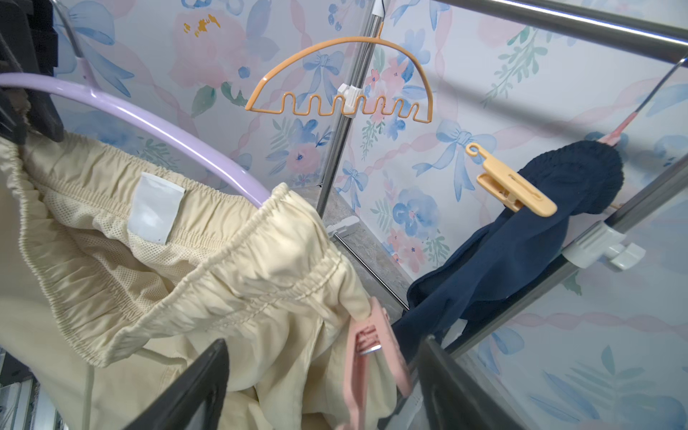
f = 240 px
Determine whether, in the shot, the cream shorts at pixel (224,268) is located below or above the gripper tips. above
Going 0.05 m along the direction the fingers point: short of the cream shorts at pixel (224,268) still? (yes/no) no
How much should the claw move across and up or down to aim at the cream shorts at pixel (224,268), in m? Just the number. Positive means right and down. (-0.051, -0.015)
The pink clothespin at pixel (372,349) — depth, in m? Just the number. 0.108
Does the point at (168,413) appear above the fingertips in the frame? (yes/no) no
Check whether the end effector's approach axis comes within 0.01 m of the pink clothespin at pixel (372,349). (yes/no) no
